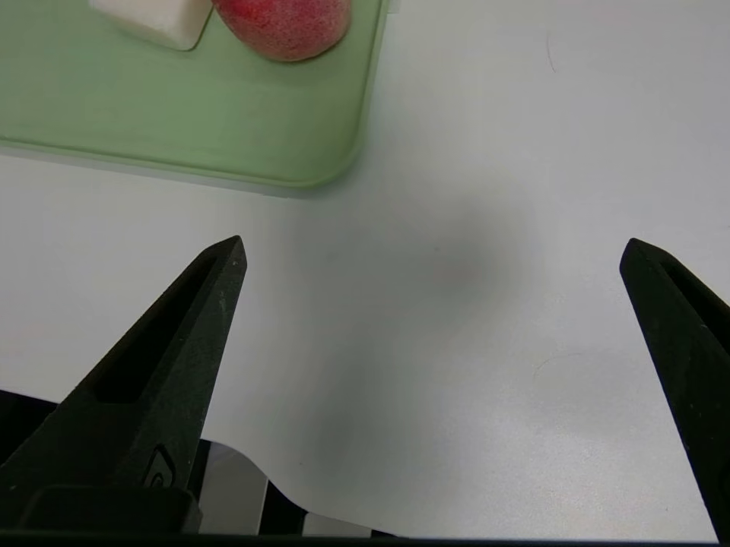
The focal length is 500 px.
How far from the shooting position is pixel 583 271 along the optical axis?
0.243 m

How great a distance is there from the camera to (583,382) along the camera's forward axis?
0.784 ft

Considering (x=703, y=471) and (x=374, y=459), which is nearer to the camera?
(x=703, y=471)

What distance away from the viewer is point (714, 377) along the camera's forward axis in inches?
2.96

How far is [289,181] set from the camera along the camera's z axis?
0.900ft

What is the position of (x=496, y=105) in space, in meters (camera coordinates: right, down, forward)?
(0.070, -0.089, 0.258)

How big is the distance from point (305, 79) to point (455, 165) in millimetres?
97

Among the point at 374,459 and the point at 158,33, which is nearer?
the point at 374,459

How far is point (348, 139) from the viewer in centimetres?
27.0

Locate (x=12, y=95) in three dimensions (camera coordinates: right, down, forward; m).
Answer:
(-0.216, -0.110, 0.312)

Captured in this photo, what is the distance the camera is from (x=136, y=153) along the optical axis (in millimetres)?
293

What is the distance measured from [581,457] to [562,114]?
0.572ft

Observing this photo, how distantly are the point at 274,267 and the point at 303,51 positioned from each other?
113 millimetres

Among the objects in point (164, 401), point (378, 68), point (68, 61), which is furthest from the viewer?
point (68, 61)

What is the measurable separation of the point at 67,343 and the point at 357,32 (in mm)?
244

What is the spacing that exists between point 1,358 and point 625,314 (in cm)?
35.3

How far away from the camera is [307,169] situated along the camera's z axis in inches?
10.74

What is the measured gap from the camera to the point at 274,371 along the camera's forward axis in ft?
0.883

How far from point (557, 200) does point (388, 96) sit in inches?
4.19

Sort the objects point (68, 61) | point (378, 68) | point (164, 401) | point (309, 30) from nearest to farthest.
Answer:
point (164, 401), point (309, 30), point (378, 68), point (68, 61)

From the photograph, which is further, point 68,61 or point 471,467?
point 68,61

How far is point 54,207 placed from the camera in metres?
0.303

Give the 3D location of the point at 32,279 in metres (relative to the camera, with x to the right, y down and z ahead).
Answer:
(-0.198, 0.004, 0.302)
